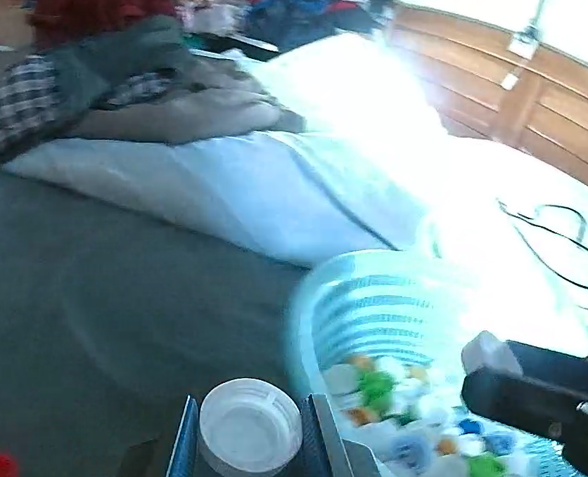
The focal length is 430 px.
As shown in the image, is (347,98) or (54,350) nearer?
(54,350)

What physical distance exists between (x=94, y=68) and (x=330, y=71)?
2.579 ft

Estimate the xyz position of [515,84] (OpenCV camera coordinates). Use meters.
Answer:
(0.707, -0.506, 1.175)

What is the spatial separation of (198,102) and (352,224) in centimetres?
40.6

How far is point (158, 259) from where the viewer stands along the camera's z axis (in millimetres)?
512

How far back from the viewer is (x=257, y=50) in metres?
1.44

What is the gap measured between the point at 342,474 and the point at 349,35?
5.185 feet

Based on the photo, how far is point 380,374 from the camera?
384 mm

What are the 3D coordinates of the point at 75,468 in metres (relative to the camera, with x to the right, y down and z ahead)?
(-0.154, 0.162, 0.244)

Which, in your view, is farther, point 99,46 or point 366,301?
point 99,46

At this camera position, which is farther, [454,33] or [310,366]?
[454,33]

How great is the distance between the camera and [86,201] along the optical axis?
0.59 meters

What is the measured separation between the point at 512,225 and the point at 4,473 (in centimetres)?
75.2

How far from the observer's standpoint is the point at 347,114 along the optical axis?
1.07 m

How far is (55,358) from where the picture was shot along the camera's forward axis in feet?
1.07

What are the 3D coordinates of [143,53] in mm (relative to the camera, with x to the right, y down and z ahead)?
(-327, -434, 875)

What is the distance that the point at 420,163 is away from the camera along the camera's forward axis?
76.9cm

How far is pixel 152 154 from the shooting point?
668 millimetres

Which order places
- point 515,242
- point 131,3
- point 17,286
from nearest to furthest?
point 17,286 → point 515,242 → point 131,3

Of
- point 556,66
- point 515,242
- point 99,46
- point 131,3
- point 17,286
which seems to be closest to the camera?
point 17,286

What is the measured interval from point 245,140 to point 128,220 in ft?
0.93

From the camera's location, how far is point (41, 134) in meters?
0.62

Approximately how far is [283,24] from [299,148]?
910mm
